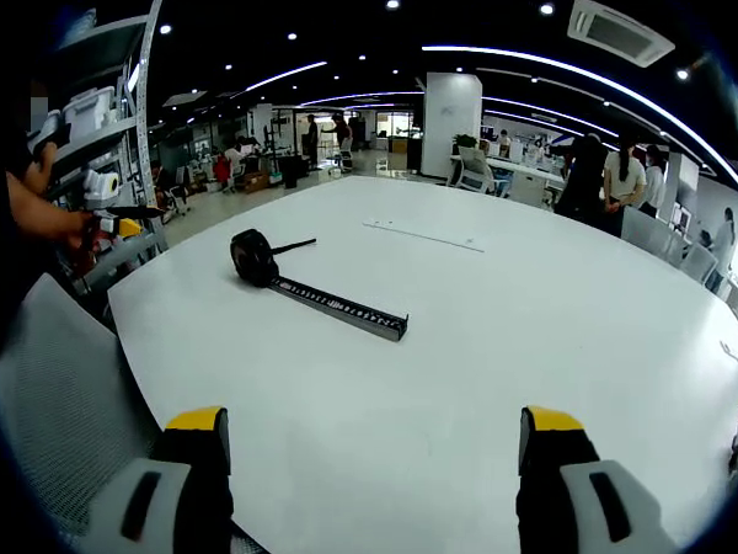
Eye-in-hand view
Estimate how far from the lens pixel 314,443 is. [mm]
192 mm

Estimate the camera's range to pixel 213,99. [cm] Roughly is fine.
422 cm

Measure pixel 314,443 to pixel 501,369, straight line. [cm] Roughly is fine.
21 cm

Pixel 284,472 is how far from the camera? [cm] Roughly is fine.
17 cm

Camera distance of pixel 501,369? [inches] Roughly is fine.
10 in

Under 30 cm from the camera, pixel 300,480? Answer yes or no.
yes

